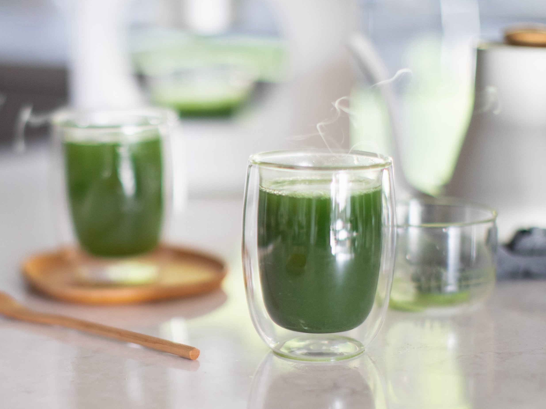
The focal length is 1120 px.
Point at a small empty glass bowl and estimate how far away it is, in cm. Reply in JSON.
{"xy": [443, 255], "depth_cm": 69.1}
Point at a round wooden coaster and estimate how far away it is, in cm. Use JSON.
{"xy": [165, 284], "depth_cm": 76.4}
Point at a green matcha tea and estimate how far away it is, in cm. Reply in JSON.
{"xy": [319, 254], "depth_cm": 61.3}
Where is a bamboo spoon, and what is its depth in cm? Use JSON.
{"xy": [81, 325], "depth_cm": 67.9}
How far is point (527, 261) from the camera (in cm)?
75.6
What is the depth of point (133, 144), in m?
0.763
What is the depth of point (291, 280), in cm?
61.8
